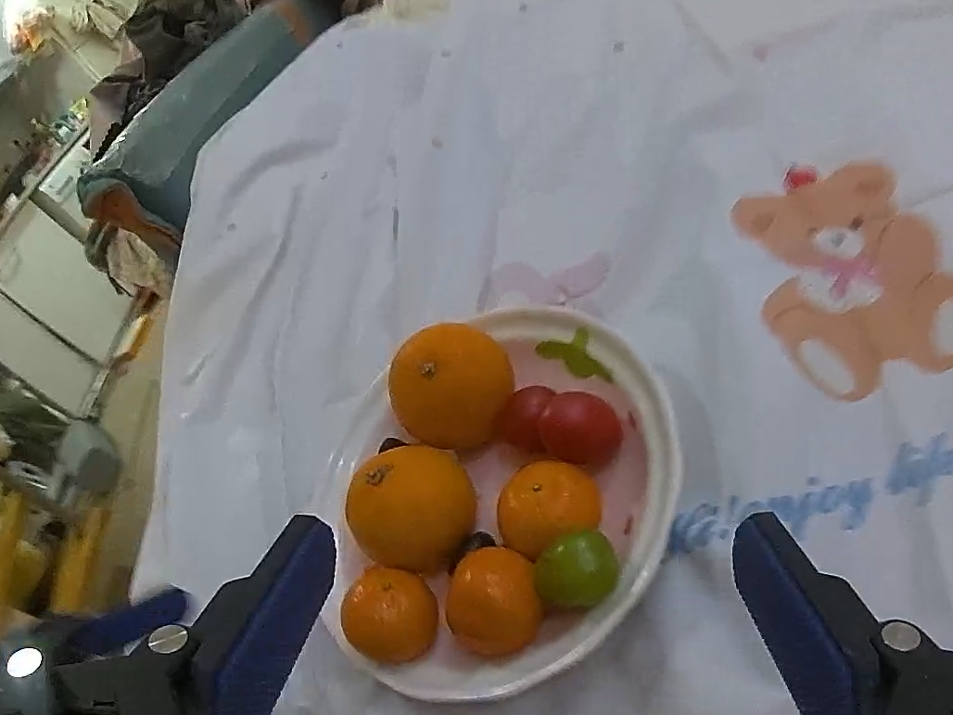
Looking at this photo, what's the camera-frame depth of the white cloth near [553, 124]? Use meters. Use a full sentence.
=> The depth of the white cloth near [553, 124] is 0.407m.
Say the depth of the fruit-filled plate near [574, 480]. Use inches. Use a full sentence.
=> The depth of the fruit-filled plate near [574, 480] is 9.1in.
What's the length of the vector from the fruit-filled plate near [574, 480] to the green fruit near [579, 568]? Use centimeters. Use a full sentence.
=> Measured point to point, the fruit-filled plate near [574, 480] and the green fruit near [579, 568] are 4.2cm apart.
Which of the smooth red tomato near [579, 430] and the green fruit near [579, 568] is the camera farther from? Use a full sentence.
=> Between the smooth red tomato near [579, 430] and the green fruit near [579, 568], the object deeper in the scene is the smooth red tomato.
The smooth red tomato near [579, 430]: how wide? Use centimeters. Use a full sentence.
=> For the smooth red tomato near [579, 430], the width is 3.6cm.
